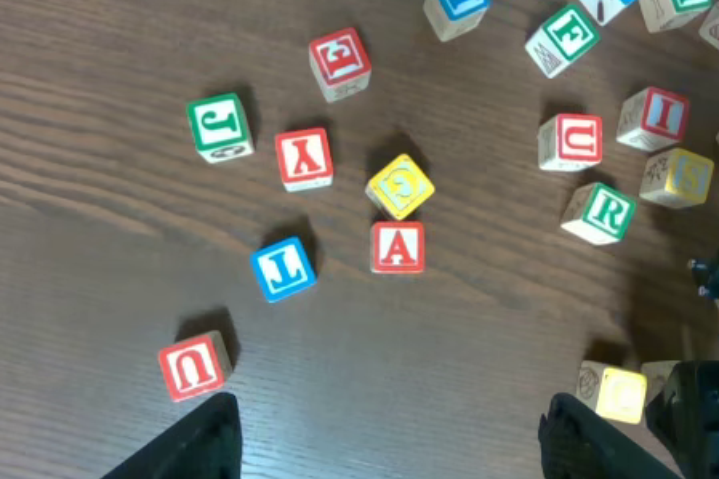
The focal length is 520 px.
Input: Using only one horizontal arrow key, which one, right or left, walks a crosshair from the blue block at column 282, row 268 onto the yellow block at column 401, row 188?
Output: Right.
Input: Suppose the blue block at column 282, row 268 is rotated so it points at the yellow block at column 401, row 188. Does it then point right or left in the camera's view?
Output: Right.
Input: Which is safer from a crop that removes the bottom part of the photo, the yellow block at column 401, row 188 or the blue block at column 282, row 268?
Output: The yellow block.
